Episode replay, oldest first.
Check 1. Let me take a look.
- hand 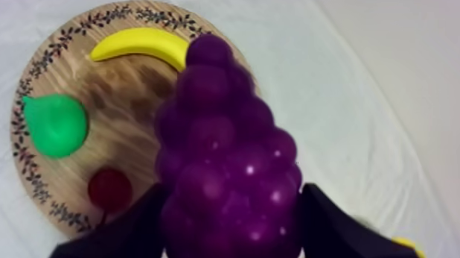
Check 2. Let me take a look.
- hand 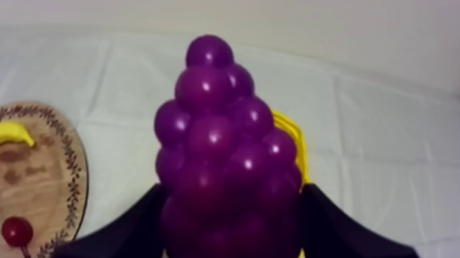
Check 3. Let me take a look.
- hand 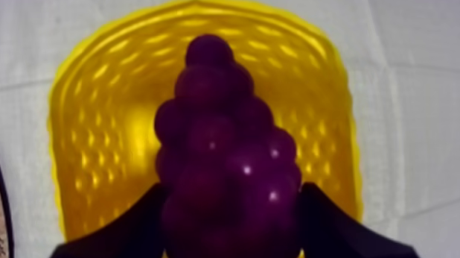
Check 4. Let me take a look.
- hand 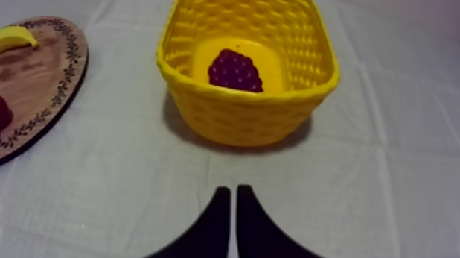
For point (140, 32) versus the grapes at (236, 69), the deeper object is point (140, 32).
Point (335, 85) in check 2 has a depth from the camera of 52.5 centimetres.
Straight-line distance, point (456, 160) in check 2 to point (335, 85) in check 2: 32.4 centimetres.
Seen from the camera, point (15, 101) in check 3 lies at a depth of 24.2 centimetres.
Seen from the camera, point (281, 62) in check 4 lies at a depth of 40.7 centimetres.
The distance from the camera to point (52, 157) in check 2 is 39.7 centimetres.
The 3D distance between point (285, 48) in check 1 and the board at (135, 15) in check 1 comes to 19.2 centimetres.
